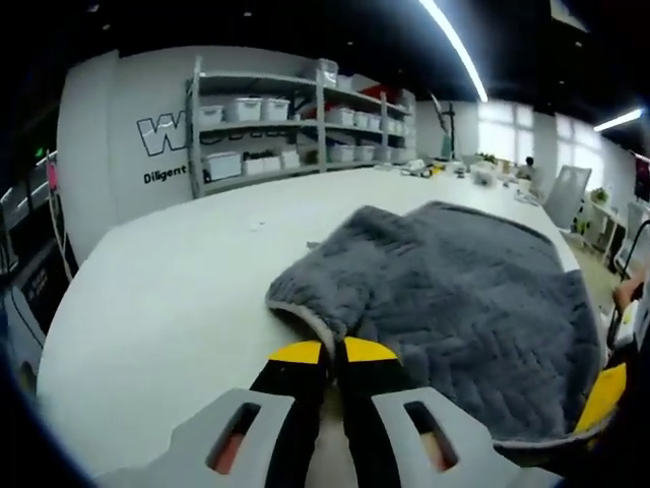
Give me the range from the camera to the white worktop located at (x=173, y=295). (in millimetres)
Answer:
That's 201 mm.
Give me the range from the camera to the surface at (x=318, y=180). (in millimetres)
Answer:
That's 949 mm.
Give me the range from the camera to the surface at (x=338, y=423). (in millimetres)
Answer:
That's 89 mm.
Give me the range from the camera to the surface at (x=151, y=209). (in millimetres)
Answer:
That's 1764 mm.
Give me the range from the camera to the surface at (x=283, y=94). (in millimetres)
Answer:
That's 2407 mm.
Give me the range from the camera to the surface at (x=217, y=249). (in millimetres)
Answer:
That's 314 mm.
